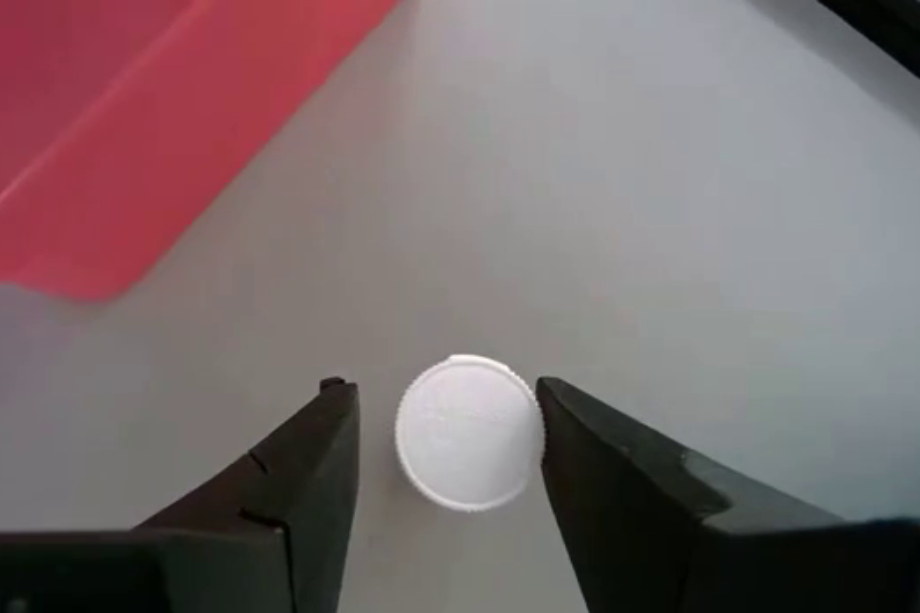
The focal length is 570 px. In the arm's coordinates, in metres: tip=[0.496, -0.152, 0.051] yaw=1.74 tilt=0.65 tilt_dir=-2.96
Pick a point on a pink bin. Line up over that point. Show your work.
Pink bin: pixel (44, 104)
Where the gripper would land: (462, 407)
Error right in the picture: about -0.123 m
Error up in the picture: about 0.097 m
Picture right, in the arm's axes = (cos(yaw), sin(yaw)) = (cos(1.74), sin(1.74)) = (-0.168, 0.986)
Picture up, in the arm's axes = (-sin(yaw), cos(yaw)) = (-0.986, -0.168)
Move = error right * picture right + error up * picture up = -0.123 * (-0.168, 0.986) + 0.097 * (-0.986, -0.168) = (-0.075, -0.138) m
New position = tip + move = (0.496, -0.152) + (-0.075, -0.138) = (0.421, -0.290) m
Length of the move = sqrt((-0.075)^2 + (-0.138)^2) = 0.157 m
Lined up to begin with (within 0.02 m)? 0.157 >= 0.02, so no
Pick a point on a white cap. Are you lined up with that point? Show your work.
White cap: pixel (469, 436)
Where the gripper would land: (462, 407)
Error right in the picture: about 0.001 m
Error up in the picture: about -0.006 m
Picture right, in the arm's axes = (cos(yaw), sin(yaw)) = (cos(1.74), sin(1.74)) = (-0.168, 0.986)
Picture up, in the arm's axes = (-sin(yaw), cos(yaw)) = (-0.986, -0.168)
Move = error right * picture right + error up * picture up = 0.001 * (-0.168, 0.986) + (-0.006) * (-0.986, -0.168) = (0.006, 0.002) m
New position = tip + move = (0.496, -0.152) + (0.006, 0.002) = (0.502, -0.150) m
Length of the move = sqrt(0.006^2 + 0.002^2) = 0.006 m
Lined up (within 0.02 m)? 0.006 < 0.02, so yes
